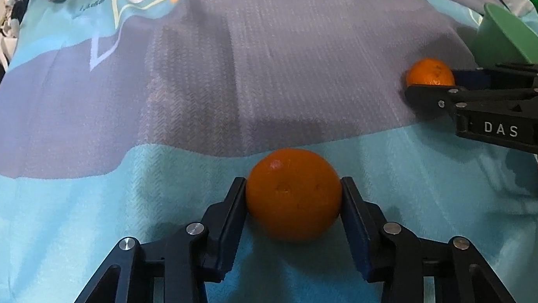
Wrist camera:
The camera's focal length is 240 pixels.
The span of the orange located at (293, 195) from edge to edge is 4.2 centimeters.
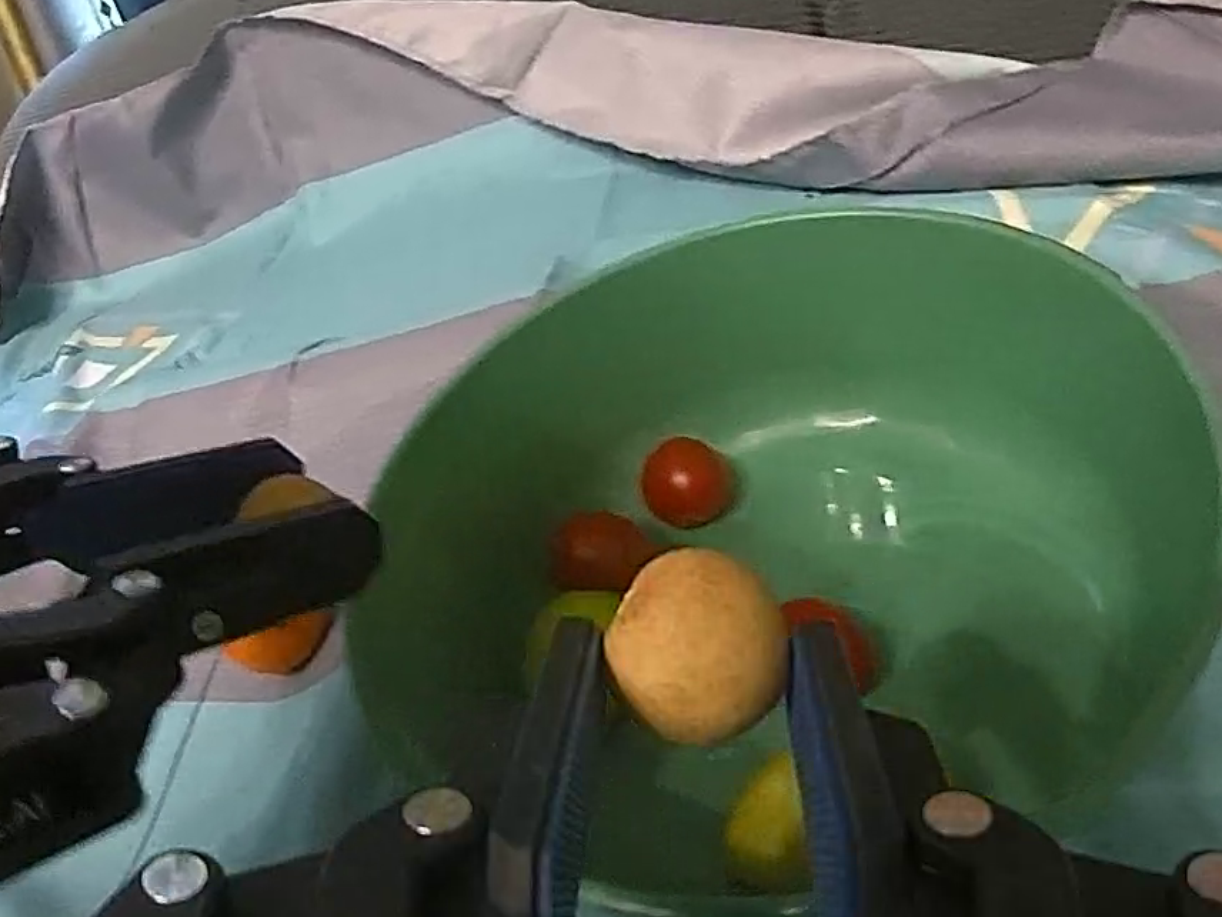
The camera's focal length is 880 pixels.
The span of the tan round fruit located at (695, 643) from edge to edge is 2.4 centimeters.
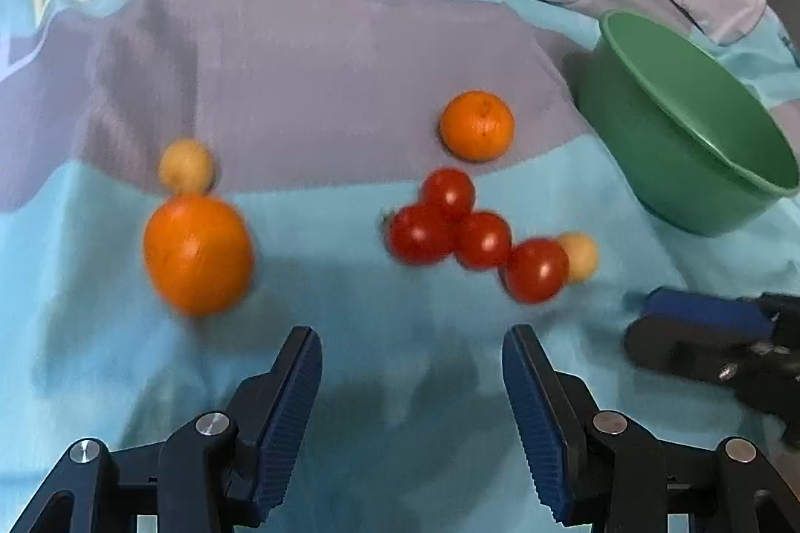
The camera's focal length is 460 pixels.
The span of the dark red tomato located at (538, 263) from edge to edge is 3.0 centimeters.
